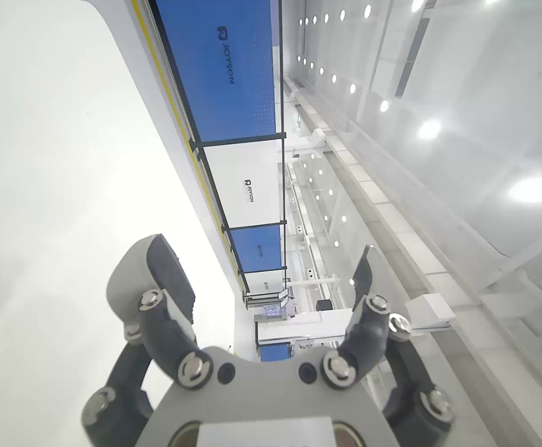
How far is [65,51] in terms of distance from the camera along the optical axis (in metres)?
0.219

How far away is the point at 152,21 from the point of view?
5.011 feet

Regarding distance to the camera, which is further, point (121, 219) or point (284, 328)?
point (284, 328)

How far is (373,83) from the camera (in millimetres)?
3948

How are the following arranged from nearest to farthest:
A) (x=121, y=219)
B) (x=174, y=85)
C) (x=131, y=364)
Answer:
(x=131, y=364) → (x=121, y=219) → (x=174, y=85)

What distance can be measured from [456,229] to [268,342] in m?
3.614

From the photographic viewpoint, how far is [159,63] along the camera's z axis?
1620 millimetres

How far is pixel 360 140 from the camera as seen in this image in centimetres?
473.0

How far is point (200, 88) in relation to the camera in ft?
6.168

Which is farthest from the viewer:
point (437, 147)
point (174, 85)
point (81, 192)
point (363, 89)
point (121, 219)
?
point (363, 89)

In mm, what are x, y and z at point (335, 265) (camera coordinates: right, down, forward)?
(1695, 1099, 5023)

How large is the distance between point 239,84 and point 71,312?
220.5 centimetres

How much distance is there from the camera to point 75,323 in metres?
0.191

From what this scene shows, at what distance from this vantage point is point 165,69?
1703 millimetres

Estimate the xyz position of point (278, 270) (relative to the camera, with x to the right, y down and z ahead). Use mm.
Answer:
(145, 915, 3693)

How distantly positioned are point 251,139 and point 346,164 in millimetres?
3507

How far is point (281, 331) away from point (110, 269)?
4.015m

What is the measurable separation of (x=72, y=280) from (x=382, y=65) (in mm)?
5057

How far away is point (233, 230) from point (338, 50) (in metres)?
5.091

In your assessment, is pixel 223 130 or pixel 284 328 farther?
pixel 284 328

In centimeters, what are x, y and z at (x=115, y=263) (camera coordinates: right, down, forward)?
(-21.6, 5.5, 25.8)

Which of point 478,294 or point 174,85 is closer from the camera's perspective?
point 174,85

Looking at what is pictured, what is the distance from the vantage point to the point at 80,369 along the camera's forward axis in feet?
0.606
